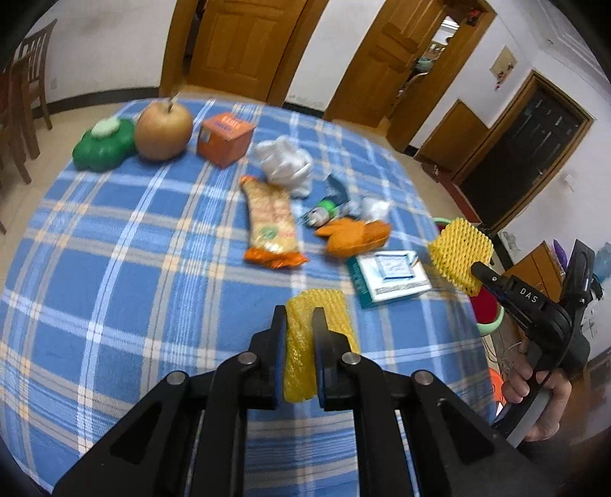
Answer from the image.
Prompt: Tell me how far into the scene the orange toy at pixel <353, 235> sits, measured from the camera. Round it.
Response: I'd say 0.19 metres.

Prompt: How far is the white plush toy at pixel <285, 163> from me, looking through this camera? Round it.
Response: I'd say 0.20 metres.

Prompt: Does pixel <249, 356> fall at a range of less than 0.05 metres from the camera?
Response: No

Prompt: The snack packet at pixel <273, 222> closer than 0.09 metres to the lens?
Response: No

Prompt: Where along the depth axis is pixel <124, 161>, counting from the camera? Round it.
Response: Roughly 0.19 metres from the viewpoint.

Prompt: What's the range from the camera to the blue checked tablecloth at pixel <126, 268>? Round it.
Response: Around 0.14 metres.

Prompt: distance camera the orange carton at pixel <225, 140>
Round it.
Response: Looks like 0.21 metres.

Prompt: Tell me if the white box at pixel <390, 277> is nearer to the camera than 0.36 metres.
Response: Yes

